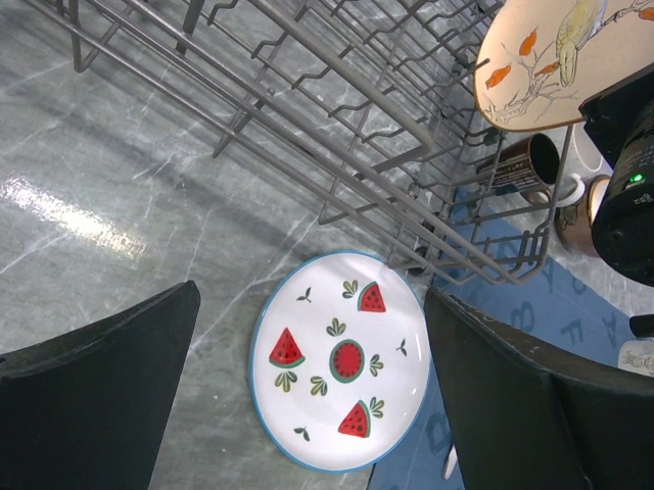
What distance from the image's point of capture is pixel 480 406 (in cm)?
9.6

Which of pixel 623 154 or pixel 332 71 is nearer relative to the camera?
pixel 623 154

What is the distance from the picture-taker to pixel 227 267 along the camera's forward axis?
0.354 m

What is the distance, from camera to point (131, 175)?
0.323 metres

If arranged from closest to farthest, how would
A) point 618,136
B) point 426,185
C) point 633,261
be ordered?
point 633,261
point 618,136
point 426,185

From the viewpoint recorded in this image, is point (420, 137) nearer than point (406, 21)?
Yes

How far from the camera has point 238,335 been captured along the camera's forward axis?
0.351m

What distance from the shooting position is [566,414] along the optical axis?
6.1cm

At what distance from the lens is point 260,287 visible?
0.367 meters

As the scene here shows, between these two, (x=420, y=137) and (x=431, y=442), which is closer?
(x=420, y=137)

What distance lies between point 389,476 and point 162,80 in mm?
438

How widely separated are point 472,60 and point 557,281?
1.158ft

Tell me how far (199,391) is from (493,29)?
0.450 meters

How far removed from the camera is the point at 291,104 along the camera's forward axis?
1.347ft

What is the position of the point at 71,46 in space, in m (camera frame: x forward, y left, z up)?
(0.312, 0.201, 0.159)

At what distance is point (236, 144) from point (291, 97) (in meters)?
0.085

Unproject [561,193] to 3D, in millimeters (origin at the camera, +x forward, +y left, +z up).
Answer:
(554, -330, 76)

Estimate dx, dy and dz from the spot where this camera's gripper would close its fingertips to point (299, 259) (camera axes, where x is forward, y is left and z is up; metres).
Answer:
(0.243, 0.019, 0.006)

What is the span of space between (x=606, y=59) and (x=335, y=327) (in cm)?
32.9

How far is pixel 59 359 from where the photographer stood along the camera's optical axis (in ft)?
0.258

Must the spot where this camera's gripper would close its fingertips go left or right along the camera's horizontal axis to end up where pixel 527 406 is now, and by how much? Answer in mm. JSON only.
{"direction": "right", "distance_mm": 43}

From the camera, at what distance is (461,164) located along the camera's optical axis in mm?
531

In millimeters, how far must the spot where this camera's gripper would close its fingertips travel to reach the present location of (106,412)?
76

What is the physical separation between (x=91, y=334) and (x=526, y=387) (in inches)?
3.77

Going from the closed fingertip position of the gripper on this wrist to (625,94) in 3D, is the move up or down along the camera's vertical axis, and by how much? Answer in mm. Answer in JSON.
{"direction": "up", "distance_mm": 106}

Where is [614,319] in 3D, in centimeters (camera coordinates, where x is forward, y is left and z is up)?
(68.4, -50.0, -12.4)

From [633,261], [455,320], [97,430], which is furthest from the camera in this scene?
[633,261]
